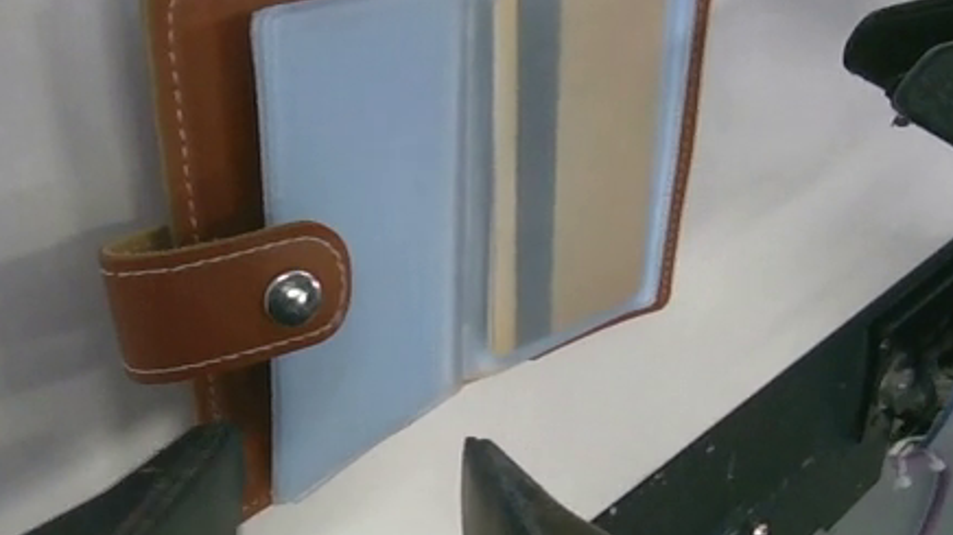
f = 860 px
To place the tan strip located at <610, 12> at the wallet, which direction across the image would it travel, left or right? Left.
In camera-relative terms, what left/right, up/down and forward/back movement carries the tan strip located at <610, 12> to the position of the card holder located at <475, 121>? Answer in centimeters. 3.2 centimeters left / 2.9 centimeters down / 1.3 centimeters back.
